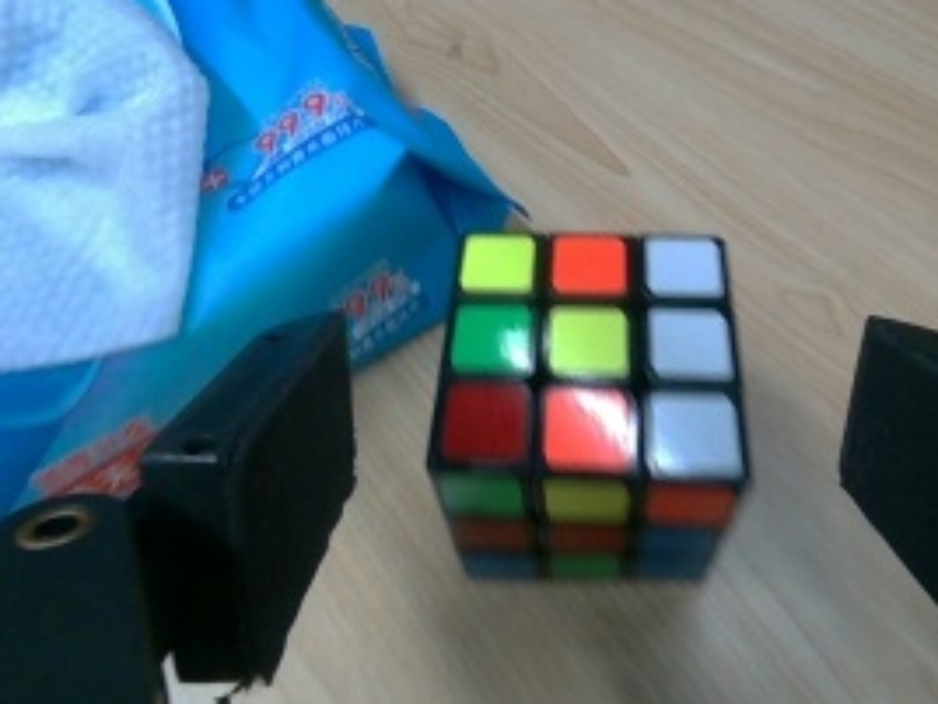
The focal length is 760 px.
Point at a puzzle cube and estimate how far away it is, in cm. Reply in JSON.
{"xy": [586, 404], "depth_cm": 13.5}
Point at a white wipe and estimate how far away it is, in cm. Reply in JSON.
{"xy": [29, 229], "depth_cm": 15.9}
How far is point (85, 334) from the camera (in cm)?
15.6
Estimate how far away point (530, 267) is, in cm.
15.3
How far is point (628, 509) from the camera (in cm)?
13.6
